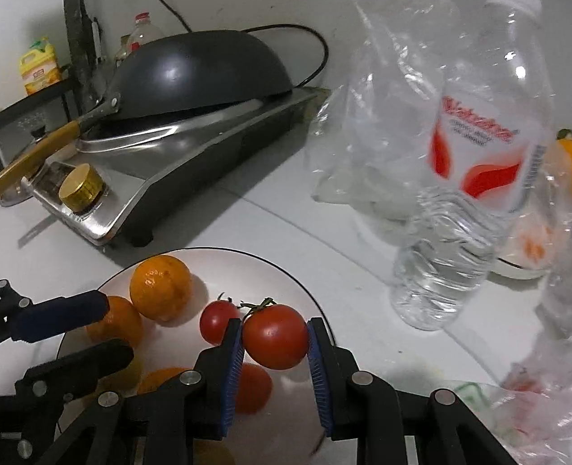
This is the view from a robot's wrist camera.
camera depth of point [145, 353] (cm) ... 15.3
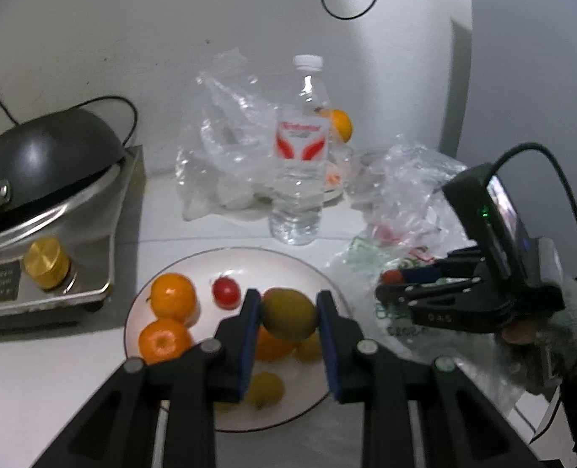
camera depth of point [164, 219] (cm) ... 35.9
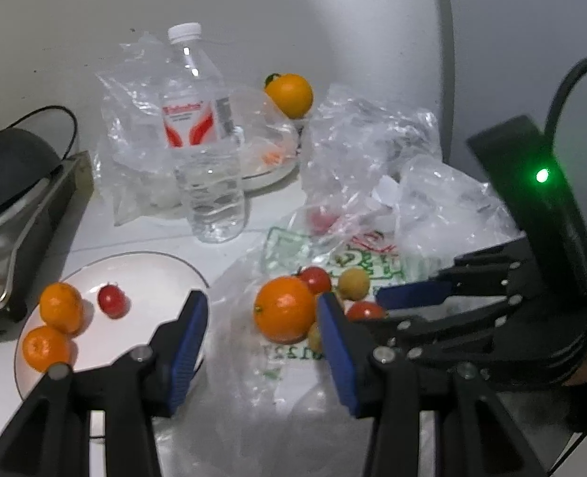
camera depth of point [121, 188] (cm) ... 32.4
